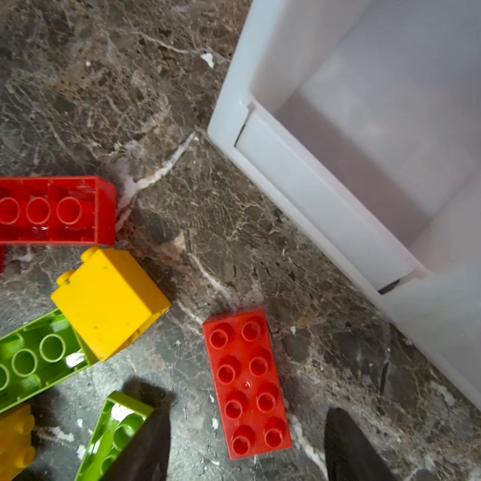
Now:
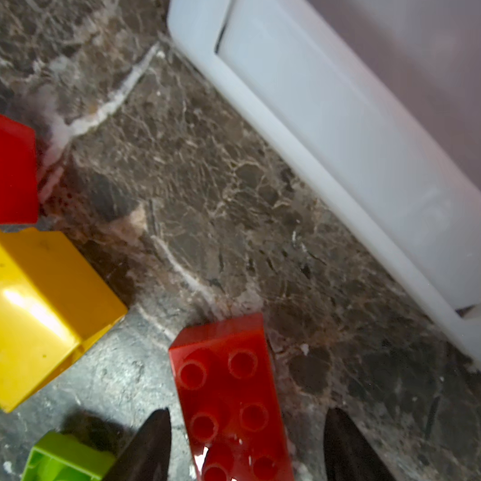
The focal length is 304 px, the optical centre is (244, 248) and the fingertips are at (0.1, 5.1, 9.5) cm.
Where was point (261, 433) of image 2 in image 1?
[263, 378]
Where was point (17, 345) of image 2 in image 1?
[111, 317]
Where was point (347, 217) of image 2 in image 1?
[315, 239]
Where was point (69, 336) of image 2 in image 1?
[145, 311]
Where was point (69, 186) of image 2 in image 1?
[134, 221]
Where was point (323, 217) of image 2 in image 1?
[302, 239]
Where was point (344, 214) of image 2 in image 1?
[313, 237]
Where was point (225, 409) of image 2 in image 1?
[239, 362]
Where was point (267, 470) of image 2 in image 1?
[268, 405]
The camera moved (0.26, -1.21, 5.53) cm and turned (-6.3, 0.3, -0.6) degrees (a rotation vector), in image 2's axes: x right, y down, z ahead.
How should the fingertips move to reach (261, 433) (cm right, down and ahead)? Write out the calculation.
Match in image 1: (263, 378)
Lens distortion: small
Without the rotation = (263, 378) rotated by (6.3, -0.3, 0.6) degrees = (260, 340)
Shift in y = 340 - 433 = -93 px
Pixels from centre = 340 - 248 = 92 px
Depth = (focal length × move down - pixels from centre × move ahead) / shift = (304 × (-1.21) - 92 × 5.53) / (-93) = (-367.84 - 508.76) / (-93) = -876.6 / (-93) = 9.4 cm
Right of the camera ≈ 0.5 cm
Down from the camera ≈ 5.3 cm
Offset = (right, down, depth) - fingertips = (0.5, 5.3, 9.4) - (0.1, 5.1, 9.5) = (0.4, 0.2, -0.1) cm
Would closing now pinch that exact spot? yes
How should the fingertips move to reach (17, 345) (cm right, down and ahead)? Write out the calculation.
Match in image 1: (111, 317)
Lens distortion: small
Without the rotation = (111, 317) rotated by (6.3, -0.3, 0.6) degrees = (111, 281)
Shift in x = 111 - 17 = 94 px
Pixels from centre = 111 - 244 = -133 px
Depth = (focal length × move right - pixels from centre × move ahead) / shift = (304 × 0.26 - (-133) × 5.53) / 94 = (79.04 - (-735.49)) / 94 = 814.53 / 94 = 8.7 cm
Right of the camera ≈ -6.5 cm
Down from the camera ≈ 2.6 cm
Offset = (right, down, depth) - fingertips = (-6.5, 2.6, 8.7) - (0.1, 5.1, 9.5) = (-6.6, -2.5, -0.8) cm
Would closing now pinch that exact spot? no
